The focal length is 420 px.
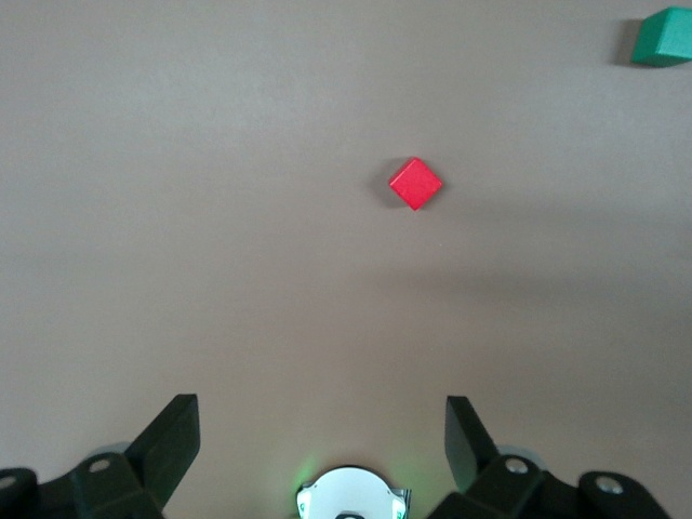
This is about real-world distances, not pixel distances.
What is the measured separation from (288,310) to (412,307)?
0.19 metres

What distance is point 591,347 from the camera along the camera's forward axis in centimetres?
63.5

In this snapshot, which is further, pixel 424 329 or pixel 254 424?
pixel 254 424

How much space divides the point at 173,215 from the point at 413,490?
60.5 centimetres

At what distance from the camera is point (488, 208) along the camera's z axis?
586 mm

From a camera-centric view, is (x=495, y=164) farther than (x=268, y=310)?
No

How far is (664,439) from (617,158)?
1.521 ft

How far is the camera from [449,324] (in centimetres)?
63.6

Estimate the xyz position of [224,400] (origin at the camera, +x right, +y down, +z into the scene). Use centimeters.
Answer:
(-20.8, 22.7, 69.5)

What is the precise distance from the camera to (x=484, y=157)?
1.862 feet

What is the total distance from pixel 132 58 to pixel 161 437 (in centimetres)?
59.1

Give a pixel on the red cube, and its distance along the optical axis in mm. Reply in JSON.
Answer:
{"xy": [416, 184], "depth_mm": 532}

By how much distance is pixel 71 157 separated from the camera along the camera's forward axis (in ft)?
1.96

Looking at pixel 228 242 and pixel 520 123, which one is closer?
pixel 520 123

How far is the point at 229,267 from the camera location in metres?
0.63

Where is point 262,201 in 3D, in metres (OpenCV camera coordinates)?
(-0.125, -0.089, 0.600)

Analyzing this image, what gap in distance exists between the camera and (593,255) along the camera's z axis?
0.60 meters

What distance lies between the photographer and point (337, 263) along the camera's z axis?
61.9 cm
